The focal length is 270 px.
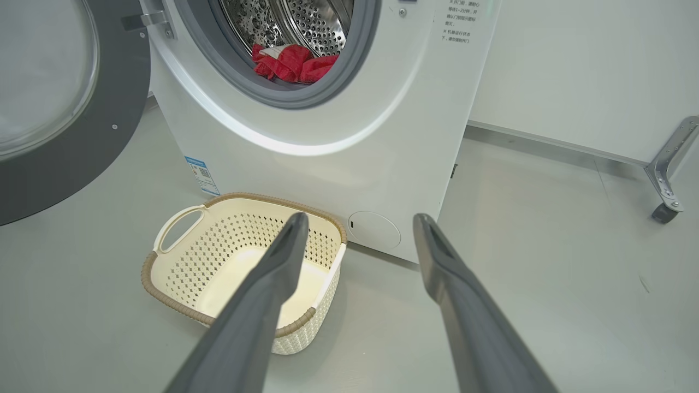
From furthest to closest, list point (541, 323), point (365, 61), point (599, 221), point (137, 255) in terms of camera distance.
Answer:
1. point (599, 221)
2. point (137, 255)
3. point (541, 323)
4. point (365, 61)

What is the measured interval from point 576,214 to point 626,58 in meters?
0.39

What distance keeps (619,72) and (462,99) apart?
2.170ft

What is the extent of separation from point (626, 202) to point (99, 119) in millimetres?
1160

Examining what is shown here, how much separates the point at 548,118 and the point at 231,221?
88.8 cm

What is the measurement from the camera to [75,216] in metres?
0.64

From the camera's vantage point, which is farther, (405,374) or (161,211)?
(161,211)

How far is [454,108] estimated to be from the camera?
308 millimetres

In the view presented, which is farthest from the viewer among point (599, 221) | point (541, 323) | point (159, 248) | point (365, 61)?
point (599, 221)

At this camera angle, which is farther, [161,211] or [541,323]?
[161,211]

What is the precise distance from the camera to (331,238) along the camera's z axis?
46.9 cm

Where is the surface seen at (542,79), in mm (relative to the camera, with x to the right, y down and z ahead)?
(526, -316, 704)

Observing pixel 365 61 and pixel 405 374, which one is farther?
pixel 405 374

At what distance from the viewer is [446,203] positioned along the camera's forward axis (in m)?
0.68

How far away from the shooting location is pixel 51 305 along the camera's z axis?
469 millimetres

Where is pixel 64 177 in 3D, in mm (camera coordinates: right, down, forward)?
(-386, -25, 345)

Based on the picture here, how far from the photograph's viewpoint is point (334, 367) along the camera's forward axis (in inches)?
16.04

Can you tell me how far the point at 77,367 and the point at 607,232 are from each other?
1091 mm

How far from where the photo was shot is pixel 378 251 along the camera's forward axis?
566mm

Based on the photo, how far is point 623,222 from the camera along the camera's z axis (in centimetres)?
63.6

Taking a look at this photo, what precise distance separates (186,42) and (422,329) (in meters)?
0.61

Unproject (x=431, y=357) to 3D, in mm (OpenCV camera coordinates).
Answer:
(131, 256, 417)

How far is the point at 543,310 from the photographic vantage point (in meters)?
0.47
